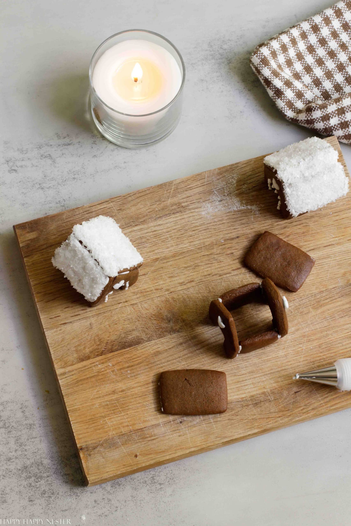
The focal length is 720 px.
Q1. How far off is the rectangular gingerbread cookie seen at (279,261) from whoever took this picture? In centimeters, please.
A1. approximately 59.9 cm

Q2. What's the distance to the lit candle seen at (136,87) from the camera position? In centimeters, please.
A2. approximately 60.5 cm

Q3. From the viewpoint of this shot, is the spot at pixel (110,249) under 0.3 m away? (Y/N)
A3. N

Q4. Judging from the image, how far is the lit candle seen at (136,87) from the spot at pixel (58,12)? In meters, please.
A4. approximately 0.124 m

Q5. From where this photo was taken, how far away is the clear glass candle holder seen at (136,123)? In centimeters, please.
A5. approximately 59.9 cm

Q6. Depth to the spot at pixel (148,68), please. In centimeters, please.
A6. approximately 61.0 cm

